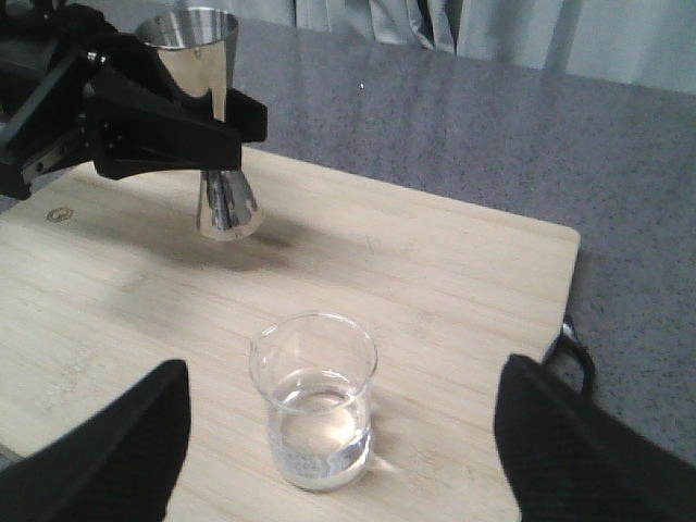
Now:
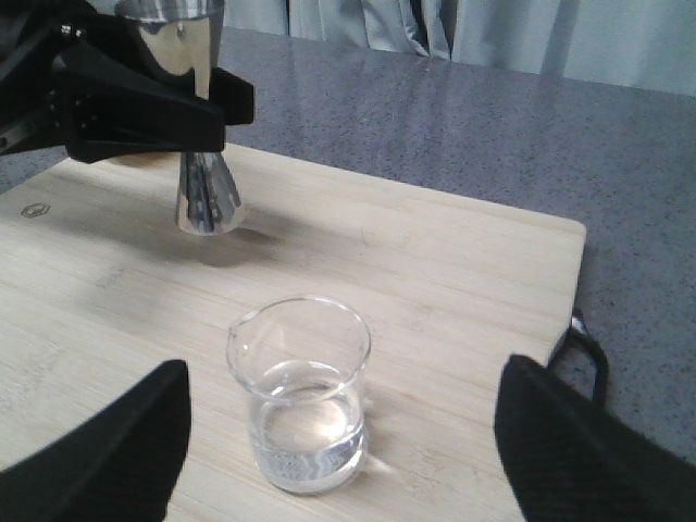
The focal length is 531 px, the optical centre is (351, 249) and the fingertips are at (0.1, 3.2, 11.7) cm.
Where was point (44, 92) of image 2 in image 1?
[74, 115]
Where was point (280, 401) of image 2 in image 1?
[296, 412]
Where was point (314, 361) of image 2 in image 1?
[325, 370]
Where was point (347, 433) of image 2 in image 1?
[355, 436]
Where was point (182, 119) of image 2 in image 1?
[202, 140]
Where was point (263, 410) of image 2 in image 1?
[280, 415]
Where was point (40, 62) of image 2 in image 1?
[73, 90]
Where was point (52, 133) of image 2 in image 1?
[82, 152]
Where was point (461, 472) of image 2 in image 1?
[457, 471]
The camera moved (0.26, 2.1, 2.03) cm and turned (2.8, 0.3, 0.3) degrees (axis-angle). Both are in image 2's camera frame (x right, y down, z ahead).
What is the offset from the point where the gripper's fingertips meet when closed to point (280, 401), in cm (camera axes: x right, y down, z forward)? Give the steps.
In image 1: (296, 412)
Lens distortion: small
Corrected for the turn = (296, 412) rotated by (-2.8, -0.3, -0.3) degrees = (293, 441)
Parallax in y = 441 − 401 = 40 px
Pixels from centre = 441 − 249 = 192 px
Depth = (focal length × move down − pixels from centre × move ahead) ÷ parallax = (531 × 2.1 − 192 × 2.03) ÷ 40 = (1115.1 − 389.76) ÷ 40 = 725.34 ÷ 40 = 18.1 cm
Right of the camera = (x − centre x) × depth ÷ focal length = (280 − 351) × 18.1 ÷ 531 = -2.4 cm
Down from the camera = (y − centre y) × depth ÷ focal length = (401 − 249) × 18.1 ÷ 531 = 5.2 cm
From the fingertips = (right, down, depth) − fingertips = (-2.4, 5.2, 18.1) − (0.1, 3.2, 11.7) = (-2.5, 2.0, 6.4) cm
Would closing now pinch that exact spot? no
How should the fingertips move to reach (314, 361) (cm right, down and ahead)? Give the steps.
In image 1: (325, 370)
Lens distortion: small
Corrected for the turn = (325, 370) rotated by (-2.8, -0.3, -0.3) degrees = (323, 398)
Parallax in y = 398 − 361 = 37 px
Pixels from centre = 398 − 249 = 149 px
Depth = (focal length × move down − pixels from centre × move ahead) ÷ parallax = (531 × 2.1 − 149 × 2.03) ÷ 37 = (1115.1 − 302.47) ÷ 37 = 812.63 ÷ 37 = 22.0 cm
Right of the camera = (x − centre x) × depth ÷ focal length = (314 − 351) × 22.0 ÷ 531 = -1.5 cm
Down from the camera = (y − centre y) × depth ÷ focal length = (361 − 249) × 22.0 ÷ 531 = 4.6 cm
From the fingertips = (right, down, depth) − fingertips = (-1.5, 4.6, 22.0) − (0.1, 3.2, 11.7) = (-1.6, 1.4, 10.3) cm
Would closing now pinch that exact spot? no
